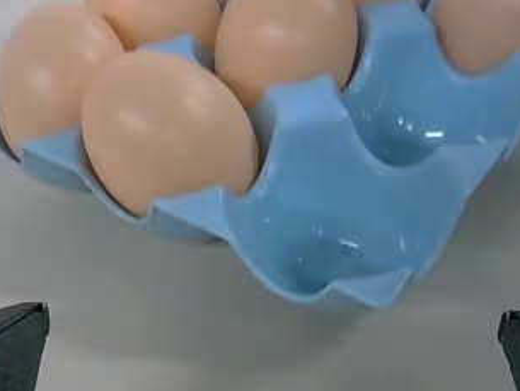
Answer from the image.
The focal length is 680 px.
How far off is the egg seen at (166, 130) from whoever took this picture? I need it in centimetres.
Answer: 15.4 centimetres.
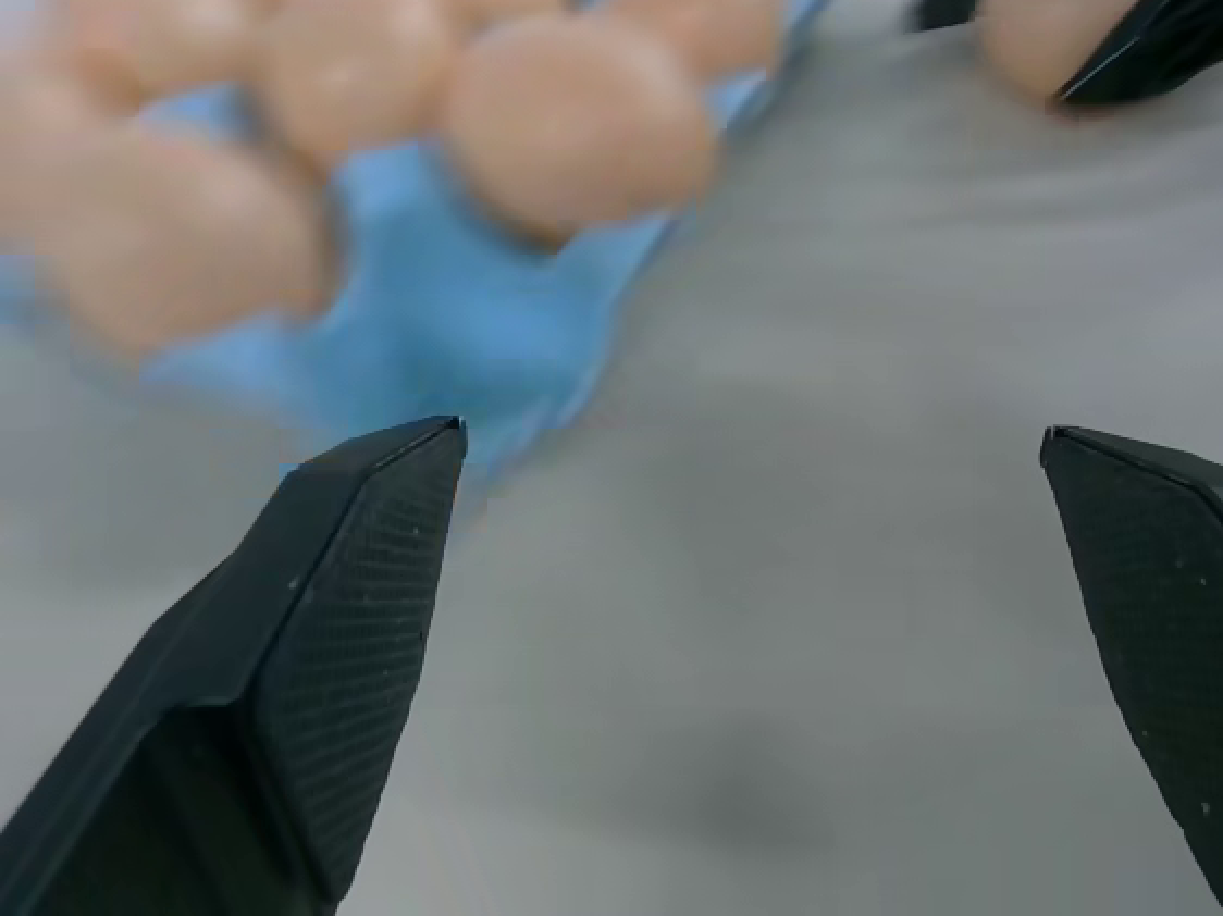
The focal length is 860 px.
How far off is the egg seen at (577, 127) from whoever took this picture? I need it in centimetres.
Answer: 14.8 centimetres.
